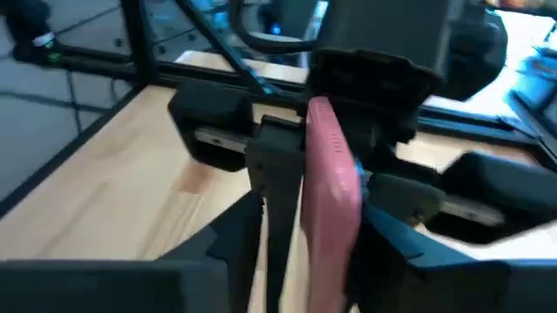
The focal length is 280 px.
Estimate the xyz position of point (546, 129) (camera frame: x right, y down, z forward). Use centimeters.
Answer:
(53.5, -5.5, 55.6)

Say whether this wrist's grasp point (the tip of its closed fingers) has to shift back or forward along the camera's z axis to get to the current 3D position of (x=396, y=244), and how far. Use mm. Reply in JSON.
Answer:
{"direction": "back", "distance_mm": 45}

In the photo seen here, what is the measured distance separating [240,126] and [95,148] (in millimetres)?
367

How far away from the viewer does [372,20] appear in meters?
0.11

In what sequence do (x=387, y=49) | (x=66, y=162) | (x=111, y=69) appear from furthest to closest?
(x=111, y=69), (x=66, y=162), (x=387, y=49)

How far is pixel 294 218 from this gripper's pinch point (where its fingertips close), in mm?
15

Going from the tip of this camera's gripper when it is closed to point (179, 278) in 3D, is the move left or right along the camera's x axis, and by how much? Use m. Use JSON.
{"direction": "left", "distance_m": 0.023}

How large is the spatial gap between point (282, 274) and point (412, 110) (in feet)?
0.31

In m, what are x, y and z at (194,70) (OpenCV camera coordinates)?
(-0.169, -0.177, 0.573)

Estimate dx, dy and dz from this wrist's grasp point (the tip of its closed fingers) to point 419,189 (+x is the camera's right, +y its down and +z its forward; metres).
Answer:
(0.049, -0.005, 0.010)

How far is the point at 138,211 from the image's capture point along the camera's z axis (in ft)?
1.11

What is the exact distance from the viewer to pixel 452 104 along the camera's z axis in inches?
24.37

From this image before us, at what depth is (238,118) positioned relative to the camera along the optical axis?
0.14m

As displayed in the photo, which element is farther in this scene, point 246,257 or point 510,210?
point 510,210

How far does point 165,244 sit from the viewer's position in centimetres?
30.9

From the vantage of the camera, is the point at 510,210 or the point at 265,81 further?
the point at 265,81

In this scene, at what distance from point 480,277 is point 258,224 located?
0.06 m

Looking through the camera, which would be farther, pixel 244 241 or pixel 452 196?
pixel 452 196

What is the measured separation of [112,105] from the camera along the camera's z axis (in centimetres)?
49.7

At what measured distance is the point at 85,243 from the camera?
301 mm

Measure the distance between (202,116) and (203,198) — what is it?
0.24 meters

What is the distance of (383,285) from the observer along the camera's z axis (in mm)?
68

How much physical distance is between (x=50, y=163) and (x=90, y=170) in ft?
0.18

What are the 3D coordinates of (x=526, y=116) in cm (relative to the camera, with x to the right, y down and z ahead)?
(53.6, -8.7, 59.9)

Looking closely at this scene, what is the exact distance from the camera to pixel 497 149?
51.4 centimetres

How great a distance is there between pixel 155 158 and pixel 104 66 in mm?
299

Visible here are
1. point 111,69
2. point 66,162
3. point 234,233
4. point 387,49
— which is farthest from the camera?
point 111,69
